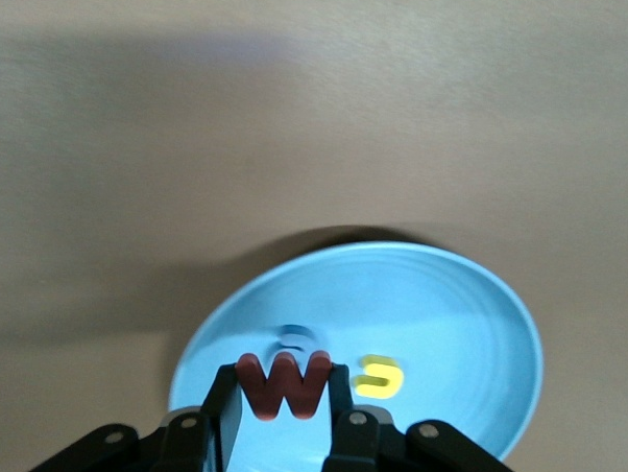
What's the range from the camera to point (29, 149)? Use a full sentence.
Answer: By my estimate, point (29, 149) is 6.7 inches from the camera.
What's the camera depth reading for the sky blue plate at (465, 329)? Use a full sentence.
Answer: The estimated depth of the sky blue plate at (465, 329) from the camera is 8.8 inches.
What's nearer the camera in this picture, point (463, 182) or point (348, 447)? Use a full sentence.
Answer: Of point (463, 182) and point (348, 447), the one in front from the camera's view is point (348, 447).
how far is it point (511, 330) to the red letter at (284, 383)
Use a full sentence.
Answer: A string stretched from point (511, 330) to the red letter at (284, 383) would measure 5.2 inches.
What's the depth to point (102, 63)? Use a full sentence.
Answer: The depth of point (102, 63) is 6.4 inches.
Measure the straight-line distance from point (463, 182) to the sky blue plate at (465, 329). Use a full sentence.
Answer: A string stretched from point (463, 182) to the sky blue plate at (465, 329) would measure 3.3 inches.
